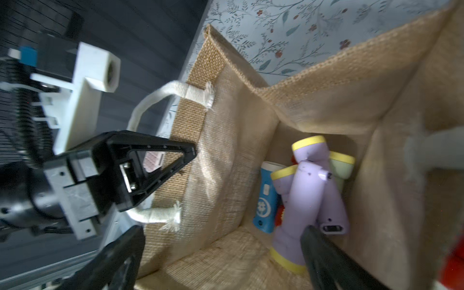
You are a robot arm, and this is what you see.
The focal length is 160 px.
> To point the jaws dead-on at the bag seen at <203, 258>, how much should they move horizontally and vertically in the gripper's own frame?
3.1cm left, then 14.2cm down.
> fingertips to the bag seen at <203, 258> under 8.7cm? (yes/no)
No.
